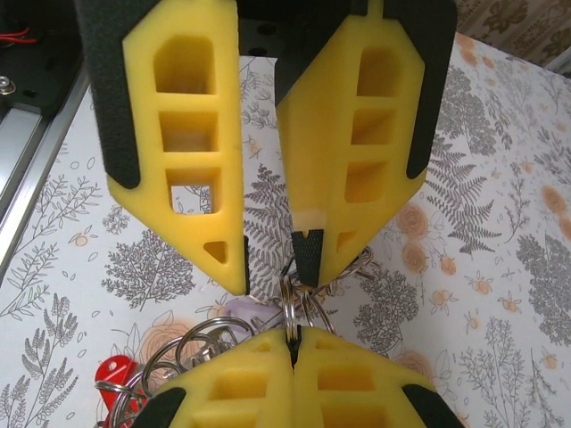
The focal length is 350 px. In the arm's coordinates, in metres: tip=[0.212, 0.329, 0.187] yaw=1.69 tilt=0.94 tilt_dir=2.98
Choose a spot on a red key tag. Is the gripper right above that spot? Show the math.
Red key tag: at (111, 370)
Where the gripper would land: (203, 368)
Gap right in the picture ≈ -0.058 m
Gap up in the picture ≈ -0.002 m
Picture right, in the arm's axes = (cos(yaw), sin(yaw)) = (cos(1.69), sin(1.69)) = (-0.119, 0.993)
Picture up, in the arm's axes = (-sin(yaw), cos(yaw)) = (-0.993, -0.119)
Move = gap right * picture right + gap up * picture up = -0.058 * (-0.119, 0.993) + (-0.002) * (-0.993, -0.119) = (0.009, -0.057) m
Goal = tip + move = (0.212, 0.329) + (0.009, -0.057) = (0.221, 0.272) m
Length of the move = sqrt(0.009^2 + (-0.057)^2) = 0.058 m
Lined up (within 0.02 m)? 0.058 >= 0.02, so no
